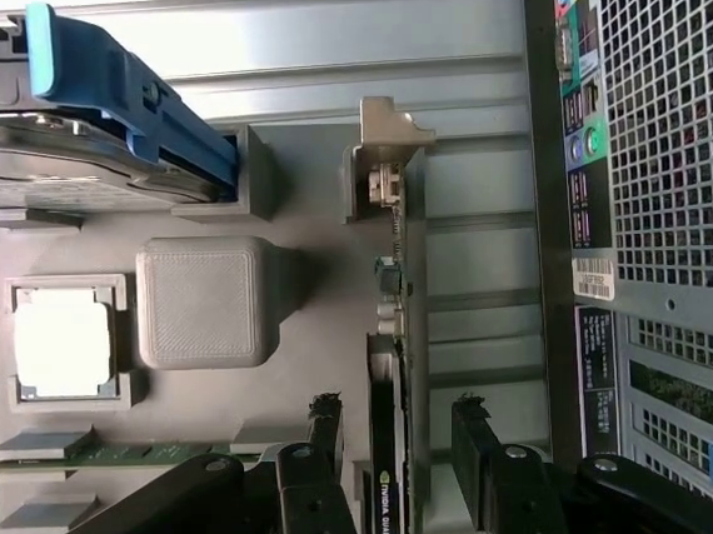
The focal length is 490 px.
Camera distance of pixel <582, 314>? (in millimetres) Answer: 233 millimetres
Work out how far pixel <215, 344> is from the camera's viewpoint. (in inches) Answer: 4.2 inches
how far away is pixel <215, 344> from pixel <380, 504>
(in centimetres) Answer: 10.1 centimetres
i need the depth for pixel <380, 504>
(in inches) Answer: 6.7 inches
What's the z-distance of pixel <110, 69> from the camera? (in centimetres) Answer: 9.9 centimetres
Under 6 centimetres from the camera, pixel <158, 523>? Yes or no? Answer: no
